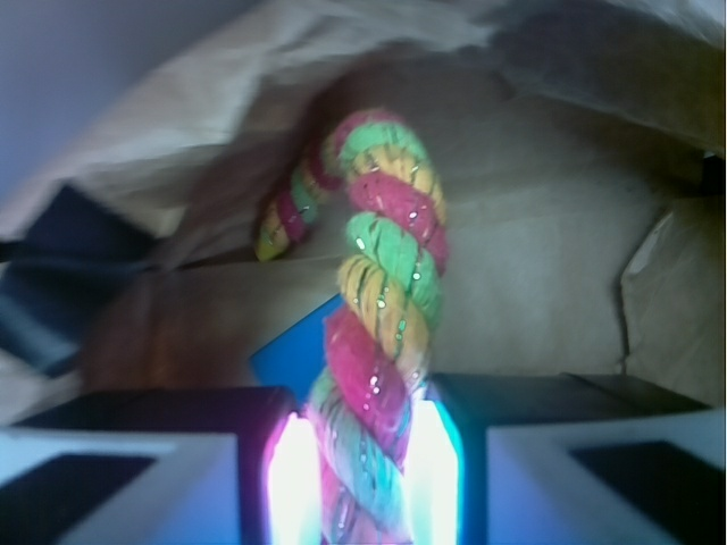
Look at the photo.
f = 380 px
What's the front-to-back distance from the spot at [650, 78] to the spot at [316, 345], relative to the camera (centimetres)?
6

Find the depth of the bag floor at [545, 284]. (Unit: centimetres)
15

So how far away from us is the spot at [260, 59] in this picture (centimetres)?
7

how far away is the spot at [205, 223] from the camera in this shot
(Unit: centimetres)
15

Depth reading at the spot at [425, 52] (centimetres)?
8

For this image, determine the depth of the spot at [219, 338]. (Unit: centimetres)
17

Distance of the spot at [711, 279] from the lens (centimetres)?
13

